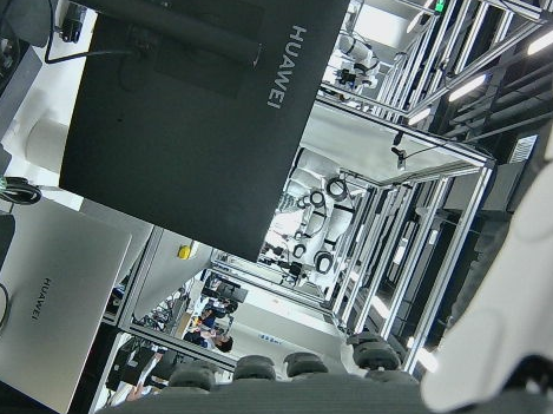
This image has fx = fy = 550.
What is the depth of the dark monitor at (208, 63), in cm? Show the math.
True span ≈ 31.3 cm
Edges: (97, 23), (312, 100)
Apparent span = √((312 - 97)² + (100 - 23)²) = 228 px
Depth = focal length × true span / apparent span = 550 × 31.3 / 228 = 75.5 cm
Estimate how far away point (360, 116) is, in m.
2.196
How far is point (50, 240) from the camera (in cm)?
89.9
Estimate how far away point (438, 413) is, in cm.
8.1
